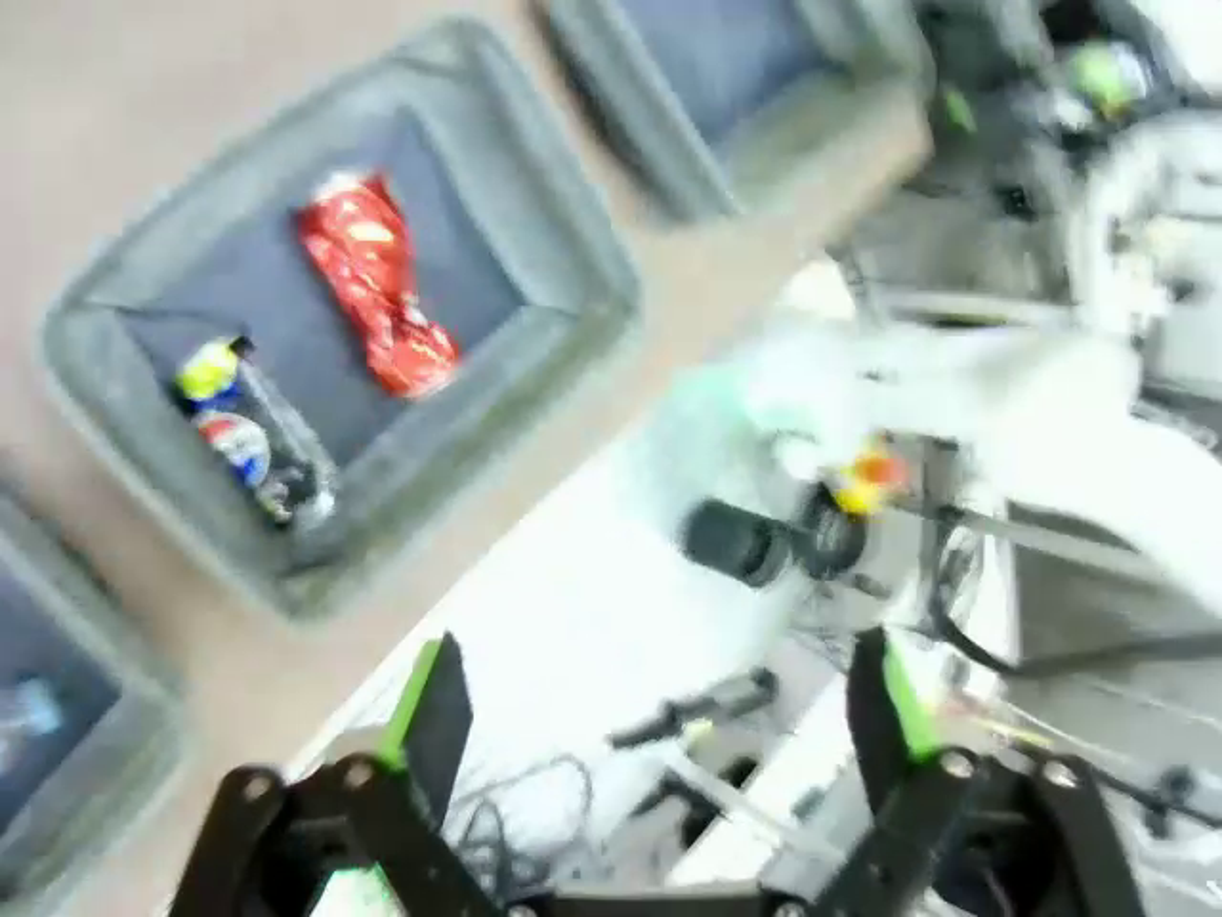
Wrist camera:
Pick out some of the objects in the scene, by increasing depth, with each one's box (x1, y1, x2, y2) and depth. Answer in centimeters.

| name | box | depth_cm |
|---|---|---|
| gray fabric bin | [0, 495, 183, 917] | 30.2 |
| red crushed can | [296, 174, 460, 399] | 32.8 |
| gray fabric bin | [44, 19, 638, 619] | 42.6 |
| gray fabric bin | [546, 0, 924, 220] | 48.7 |
| black cylinder | [684, 499, 790, 588] | 74.7 |

